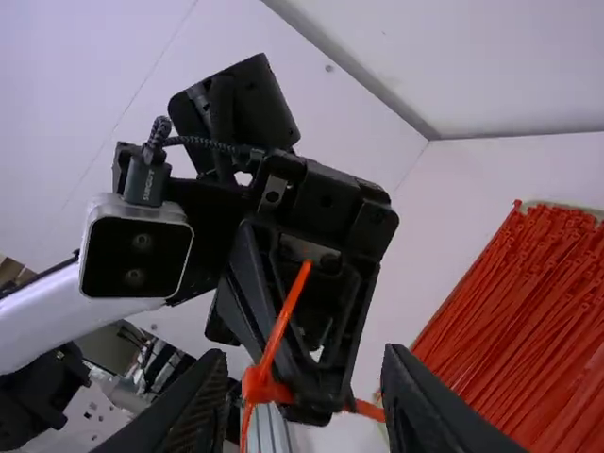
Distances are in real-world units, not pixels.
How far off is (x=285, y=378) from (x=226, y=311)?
0.06 metres

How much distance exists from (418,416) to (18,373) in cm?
39.7

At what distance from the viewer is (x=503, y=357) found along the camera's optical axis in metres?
0.41

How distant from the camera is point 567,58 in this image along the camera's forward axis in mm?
452

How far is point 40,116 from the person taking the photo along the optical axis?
2.458 ft

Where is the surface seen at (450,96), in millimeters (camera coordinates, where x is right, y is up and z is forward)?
(286, 260, 713)

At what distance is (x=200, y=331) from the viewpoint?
90.2cm

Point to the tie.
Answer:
(276, 343)

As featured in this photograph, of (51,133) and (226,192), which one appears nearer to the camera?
(226,192)

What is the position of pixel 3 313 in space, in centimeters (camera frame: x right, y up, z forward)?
(-23.7, -6.6, 29.0)

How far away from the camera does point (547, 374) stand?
0.36m

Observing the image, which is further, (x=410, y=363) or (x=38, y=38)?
(x=38, y=38)

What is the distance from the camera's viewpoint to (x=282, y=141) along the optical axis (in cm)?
22.8

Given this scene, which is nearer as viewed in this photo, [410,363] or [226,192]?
[410,363]

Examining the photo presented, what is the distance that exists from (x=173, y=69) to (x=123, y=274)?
0.74 m

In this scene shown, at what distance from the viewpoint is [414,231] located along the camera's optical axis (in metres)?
0.73

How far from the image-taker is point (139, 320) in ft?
2.87

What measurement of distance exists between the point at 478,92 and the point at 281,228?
2.017 feet
